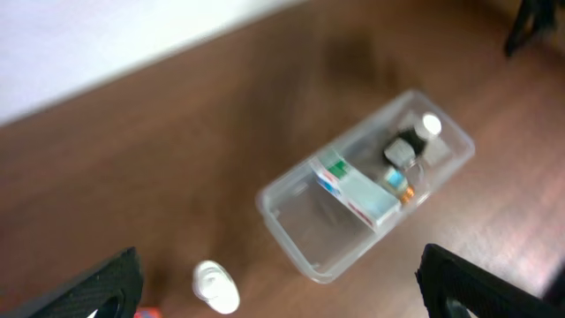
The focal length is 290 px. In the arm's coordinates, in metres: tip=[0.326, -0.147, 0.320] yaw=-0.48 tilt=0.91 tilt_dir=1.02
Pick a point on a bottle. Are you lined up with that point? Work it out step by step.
Bottle: pixel (404, 148)
Going straight down, the gripper lands at: (258, 289)
Error right in the picture ≈ 0.222 m
Error up in the picture ≈ 0.207 m
Picture right, in the arm's axes = (cos(yaw), sin(yaw)) = (cos(-0.48), sin(-0.48)) = (0.887, -0.462)
Picture up, in the arm's axes = (-sin(yaw), cos(yaw)) = (0.462, 0.887)
Move = error right * picture right + error up * picture up = 0.222 * (0.887, -0.462) + 0.207 * (0.462, 0.887) = (0.293, 0.081) m
New position = tip + move = (0.326, -0.147) + (0.293, 0.081) = (0.619, -0.066) m
Length of the move = sqrt(0.293^2 + 0.081^2) = 0.304 m
Lined up (within 0.02 m)? 0.304 >= 0.02, so no
